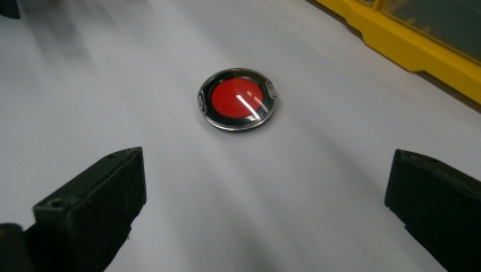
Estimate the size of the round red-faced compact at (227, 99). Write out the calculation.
Physical size ≈ 6.1 cm
Endpoints: (197, 99), (276, 99)
Apparent size = 276 - 197 = 79 px
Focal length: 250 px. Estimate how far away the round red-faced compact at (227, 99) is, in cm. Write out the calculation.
Depth = focal length · physical size / apparent size = 250 · 6.1 / 79 = 19.3 cm
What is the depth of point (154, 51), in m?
0.241
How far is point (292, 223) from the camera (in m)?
0.149
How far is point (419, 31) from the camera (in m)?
0.201
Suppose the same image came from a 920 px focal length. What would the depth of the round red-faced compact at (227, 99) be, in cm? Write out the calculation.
Depth = focal length · physical size / apparent size = 920 · 6.1 / 79 = 71.0 cm
